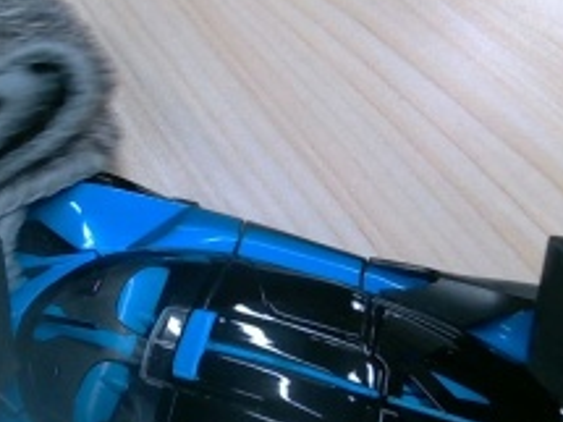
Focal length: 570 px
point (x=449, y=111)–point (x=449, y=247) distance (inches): 1.8
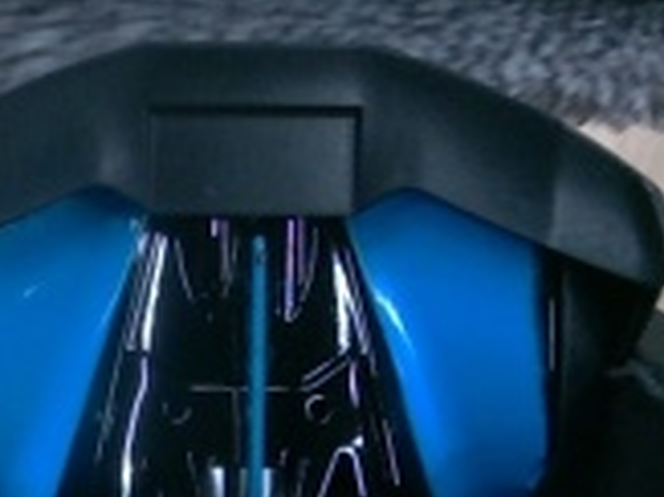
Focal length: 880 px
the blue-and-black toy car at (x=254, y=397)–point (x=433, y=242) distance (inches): 0.8
